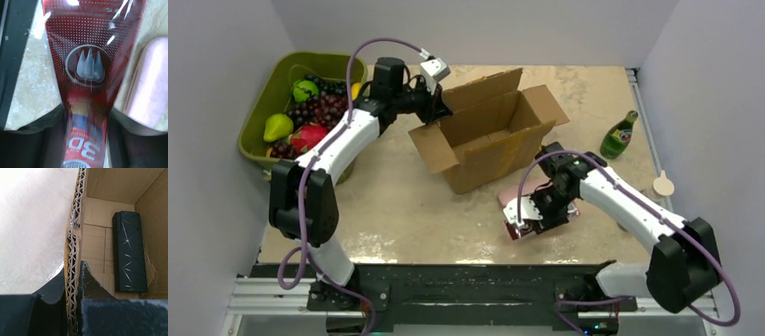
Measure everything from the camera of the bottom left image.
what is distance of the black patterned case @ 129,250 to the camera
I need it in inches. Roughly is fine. 12 in
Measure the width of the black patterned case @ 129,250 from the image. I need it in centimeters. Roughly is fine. 6 cm
